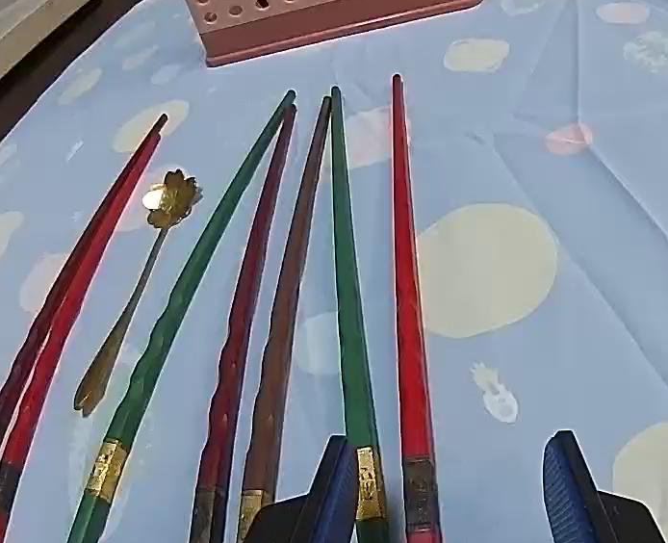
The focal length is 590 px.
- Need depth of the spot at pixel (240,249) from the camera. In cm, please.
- 23.0 centimetres.
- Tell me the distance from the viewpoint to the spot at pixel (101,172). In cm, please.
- Looks like 32.6 centimetres.
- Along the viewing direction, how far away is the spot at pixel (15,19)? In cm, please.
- Estimated at 65.9 centimetres.
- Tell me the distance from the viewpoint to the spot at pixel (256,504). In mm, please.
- The camera is 149 millimetres from the spot at pixel (256,504).
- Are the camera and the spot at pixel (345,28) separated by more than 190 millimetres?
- yes
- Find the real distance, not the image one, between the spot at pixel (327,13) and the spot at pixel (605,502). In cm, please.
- Straight line: 33.2 centimetres.
